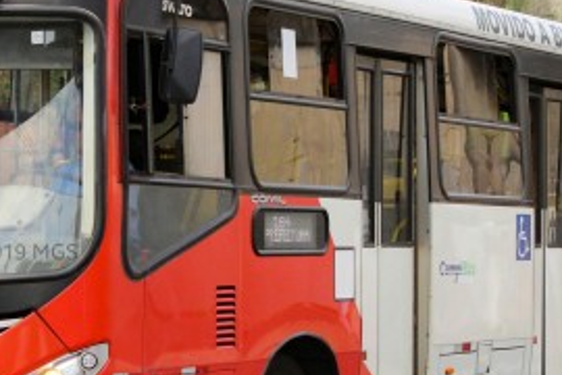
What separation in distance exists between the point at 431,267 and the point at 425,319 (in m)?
0.33

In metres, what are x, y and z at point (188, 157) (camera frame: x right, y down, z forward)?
(-0.47, -0.15, 9.95)

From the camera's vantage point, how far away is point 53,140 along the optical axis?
30.1 feet

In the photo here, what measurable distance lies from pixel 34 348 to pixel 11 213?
65 centimetres

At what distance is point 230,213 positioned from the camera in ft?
33.6

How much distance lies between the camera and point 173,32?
9337 mm

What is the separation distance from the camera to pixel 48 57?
9.26 metres

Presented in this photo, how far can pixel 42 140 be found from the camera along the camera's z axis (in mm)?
9164

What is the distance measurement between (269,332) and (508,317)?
135 inches

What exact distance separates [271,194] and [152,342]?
4.98 ft

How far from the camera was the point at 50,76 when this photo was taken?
9.24m

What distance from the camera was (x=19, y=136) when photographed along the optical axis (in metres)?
9.14

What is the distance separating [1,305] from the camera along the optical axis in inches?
352

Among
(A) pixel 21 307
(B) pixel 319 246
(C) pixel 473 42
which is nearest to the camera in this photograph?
(A) pixel 21 307

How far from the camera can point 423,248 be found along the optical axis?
40.6 feet

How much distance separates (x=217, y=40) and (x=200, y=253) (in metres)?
1.18

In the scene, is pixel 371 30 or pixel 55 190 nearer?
pixel 55 190

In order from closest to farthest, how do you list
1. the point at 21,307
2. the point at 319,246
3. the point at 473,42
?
the point at 21,307 < the point at 319,246 < the point at 473,42

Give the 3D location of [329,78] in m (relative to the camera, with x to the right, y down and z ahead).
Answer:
(0.28, -0.63, 11.37)

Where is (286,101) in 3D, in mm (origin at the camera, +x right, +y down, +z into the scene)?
(29, -480, 10869)

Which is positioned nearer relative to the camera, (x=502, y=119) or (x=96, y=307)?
(x=96, y=307)

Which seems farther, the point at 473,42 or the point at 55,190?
the point at 473,42

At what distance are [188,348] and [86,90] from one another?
147cm
